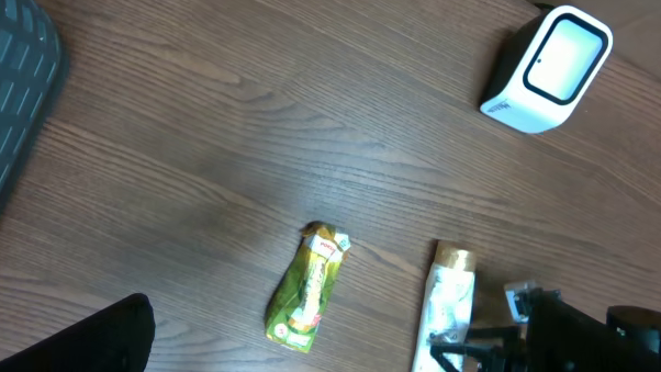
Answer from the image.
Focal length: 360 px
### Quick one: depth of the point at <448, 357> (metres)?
Its depth is about 0.397 metres.

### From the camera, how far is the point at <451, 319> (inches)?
Depth: 16.8 inches.

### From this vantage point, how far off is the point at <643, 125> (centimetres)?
That's 50.3 centimetres.

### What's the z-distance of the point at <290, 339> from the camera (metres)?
Looks like 0.380 metres.

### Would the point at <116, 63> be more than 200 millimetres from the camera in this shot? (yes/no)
Yes.

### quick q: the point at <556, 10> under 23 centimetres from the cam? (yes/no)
No.

